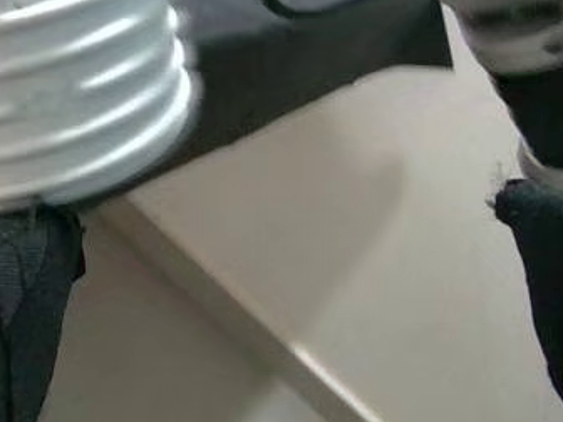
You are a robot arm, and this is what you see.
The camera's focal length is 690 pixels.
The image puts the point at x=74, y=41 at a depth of 82 millimeters.
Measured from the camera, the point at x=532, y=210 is 100 millimeters away.
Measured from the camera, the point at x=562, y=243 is 93 millimeters away.
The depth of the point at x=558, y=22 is 191 millimeters.
